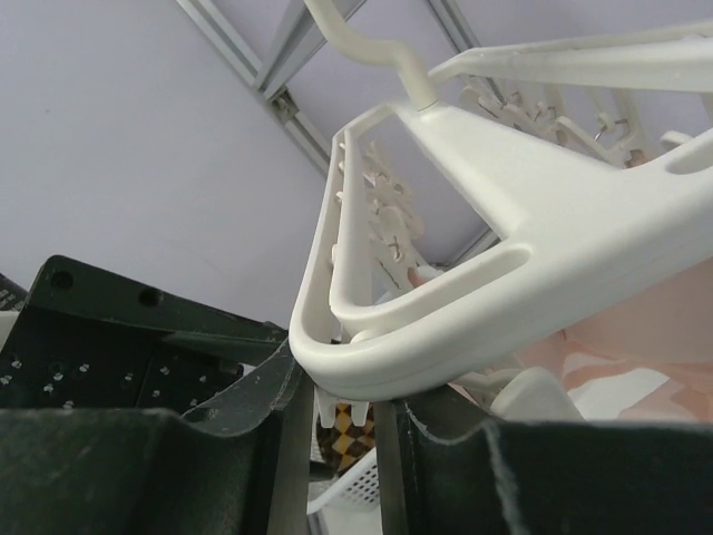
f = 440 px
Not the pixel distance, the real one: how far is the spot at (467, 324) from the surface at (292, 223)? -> ~0.685 m
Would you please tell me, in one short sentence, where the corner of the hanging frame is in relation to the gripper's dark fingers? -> The corner of the frame is between the gripper's two dark fingers.
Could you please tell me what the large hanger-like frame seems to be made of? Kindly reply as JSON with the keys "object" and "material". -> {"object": "hanger-like frame", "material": "plastic"}
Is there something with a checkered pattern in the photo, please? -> Yes, there is.
